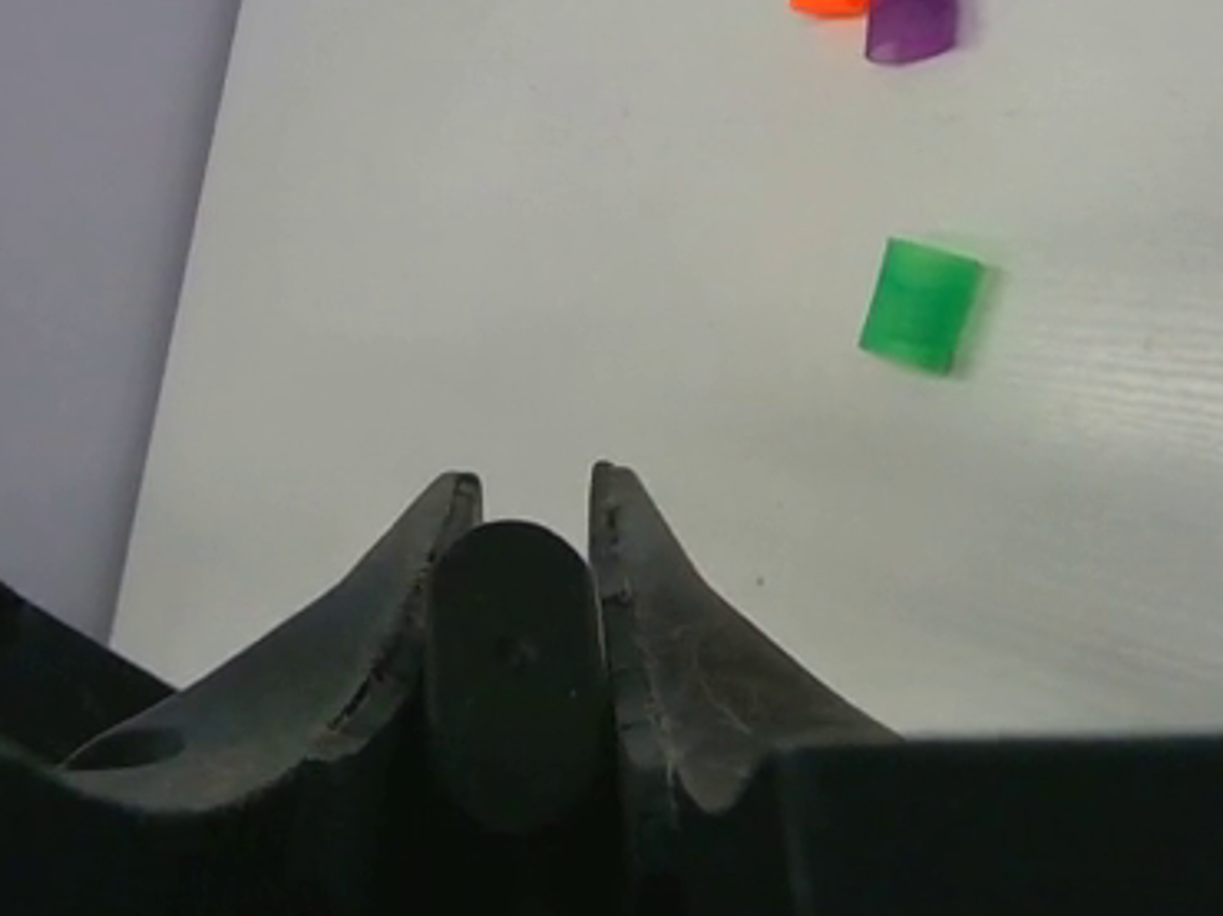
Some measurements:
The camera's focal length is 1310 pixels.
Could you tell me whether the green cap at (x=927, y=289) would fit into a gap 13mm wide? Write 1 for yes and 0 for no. 0
